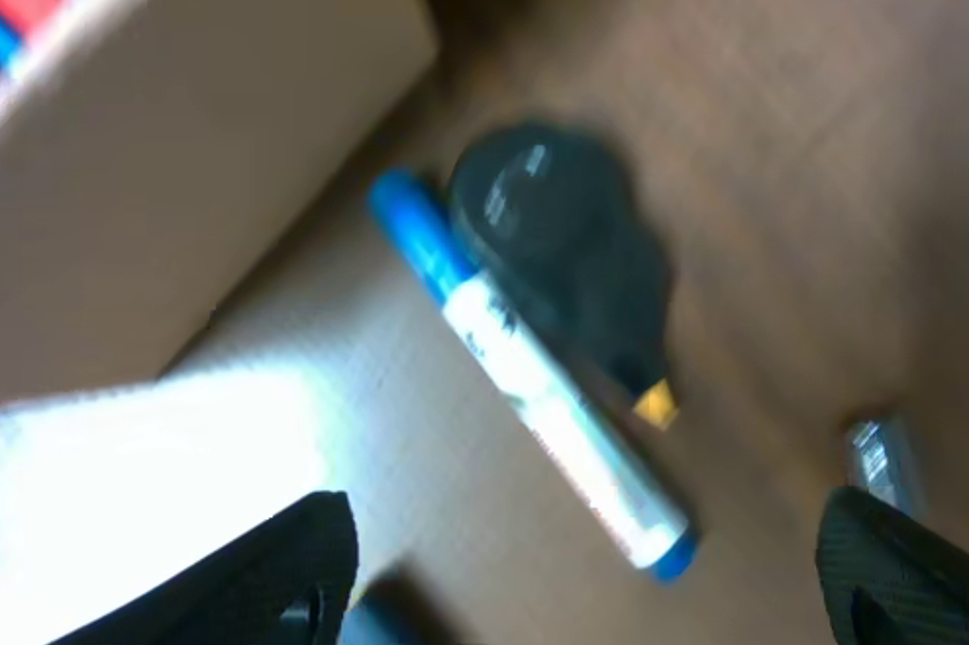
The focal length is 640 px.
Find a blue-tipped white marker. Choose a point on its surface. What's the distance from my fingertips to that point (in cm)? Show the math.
Where the fingertips would meet: at (579, 536), depth ≈ 9.5 cm
Blue-tipped white marker: at (646, 522), depth ≈ 17.7 cm
Ahead = object depth - fingertip depth = 17.7 - 9.5 = 8.2 cm
Right of the fingertips ≈ 1.8 cm
Down from the fingertips ≈ 2.6 cm
Straight-line distance = √(ahead² + right² + down²) = √(8.2² + 1.8² + 2.6²) = 8.8 cm
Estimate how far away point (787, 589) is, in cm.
19.2
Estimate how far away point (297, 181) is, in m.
0.174
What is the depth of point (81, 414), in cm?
18.4
